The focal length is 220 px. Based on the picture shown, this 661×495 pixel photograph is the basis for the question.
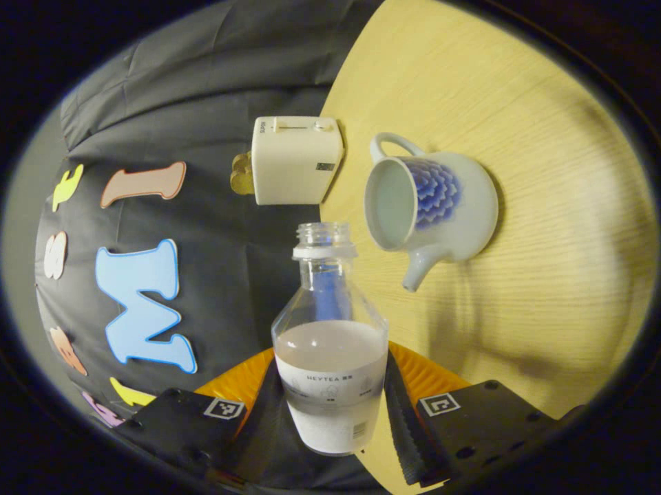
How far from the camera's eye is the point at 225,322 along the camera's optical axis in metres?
0.441

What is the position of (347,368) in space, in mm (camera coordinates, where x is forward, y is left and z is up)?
(83, -8, -61)

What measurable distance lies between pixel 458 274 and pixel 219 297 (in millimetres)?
475

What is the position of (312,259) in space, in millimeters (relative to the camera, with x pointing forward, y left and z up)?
(101, 8, -6)

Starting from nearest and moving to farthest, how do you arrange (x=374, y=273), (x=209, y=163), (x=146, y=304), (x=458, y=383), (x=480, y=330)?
1. (x=458, y=383)
2. (x=480, y=330)
3. (x=374, y=273)
4. (x=146, y=304)
5. (x=209, y=163)

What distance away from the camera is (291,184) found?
1.311 ft

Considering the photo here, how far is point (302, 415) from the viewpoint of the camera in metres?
0.088

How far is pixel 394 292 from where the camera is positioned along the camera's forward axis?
27.7cm

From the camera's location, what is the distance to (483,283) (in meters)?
0.139

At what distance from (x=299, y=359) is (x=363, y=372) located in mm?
30

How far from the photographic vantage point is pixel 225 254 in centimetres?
47.7

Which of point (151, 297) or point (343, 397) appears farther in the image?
point (151, 297)

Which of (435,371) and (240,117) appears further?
(240,117)

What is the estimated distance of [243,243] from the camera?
49.4 centimetres

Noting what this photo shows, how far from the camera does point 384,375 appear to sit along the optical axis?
3.90 inches

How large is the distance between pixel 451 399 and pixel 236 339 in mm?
498

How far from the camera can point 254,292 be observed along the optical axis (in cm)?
47.7

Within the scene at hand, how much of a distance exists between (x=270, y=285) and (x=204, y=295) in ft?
0.532

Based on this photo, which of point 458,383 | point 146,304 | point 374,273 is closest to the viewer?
point 458,383

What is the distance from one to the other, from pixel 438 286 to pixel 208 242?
0.488 m

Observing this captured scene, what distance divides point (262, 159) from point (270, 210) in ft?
0.751

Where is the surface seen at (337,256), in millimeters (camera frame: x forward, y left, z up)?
(101, -3, -5)

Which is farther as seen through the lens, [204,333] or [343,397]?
[204,333]
